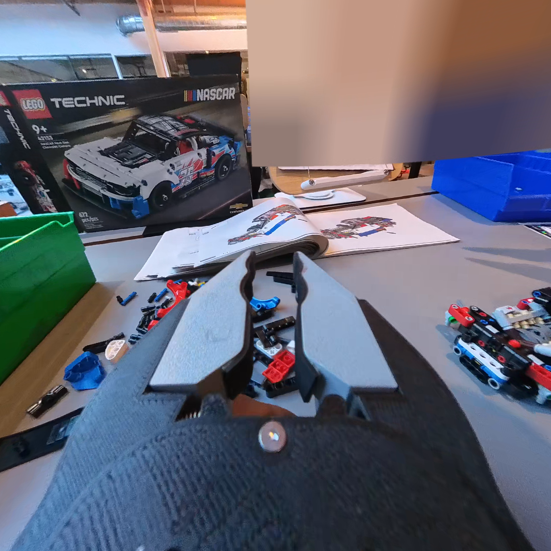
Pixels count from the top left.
Give the depth of pixel (101, 315) relative to the camera. Tell me briefly.
Pixel (101, 315) lies at roughly 28 centimetres from the camera.
How much farther away does pixel (67, 36) sit than pixel (316, 246)? Tell me briefly.
How much farther pixel (67, 36) is than pixel (316, 246) from the camera: 409 centimetres.
How far away from the viewer does pixel (286, 206) sit? Tell me briefly.
From the viewpoint of this photo, pixel (286, 206) is 44 centimetres away.
Which is the more faraway one, pixel (79, 292) or pixel (479, 221)? Tell me briefly.
Measured from the camera, the farther of pixel (79, 292) and pixel (479, 221) is pixel (479, 221).
Quick check: how far is pixel (316, 246) from pixel (101, 315)? Tell me briefly.
distance from pixel (316, 246) to pixel (101, 315) is roughly 30 centimetres
how about pixel (106, 33), is it farther than 1100 centimetres from the camera
Reply YES or NO.
NO.
dist pixel (79, 292) to pixel (67, 36)? Tell me briefly.
The distance separating pixel (79, 292) and pixel (67, 36) is roughly 723 centimetres.
